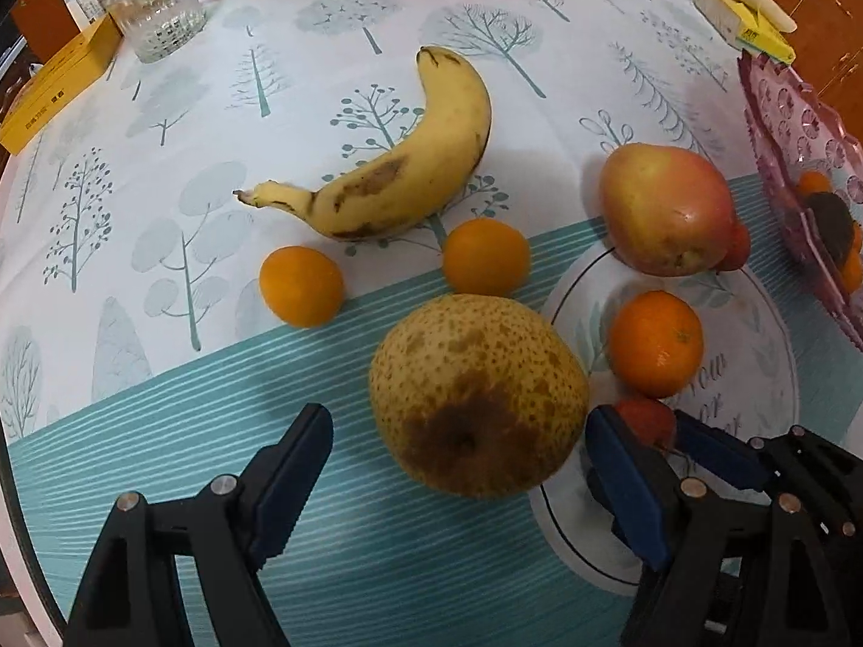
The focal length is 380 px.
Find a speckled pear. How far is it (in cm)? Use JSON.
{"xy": [478, 394], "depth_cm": 9.4}
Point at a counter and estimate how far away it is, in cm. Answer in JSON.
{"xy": [152, 446], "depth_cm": 12.9}
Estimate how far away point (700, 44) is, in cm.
26.7
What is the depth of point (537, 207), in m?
0.180
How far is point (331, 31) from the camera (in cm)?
20.9
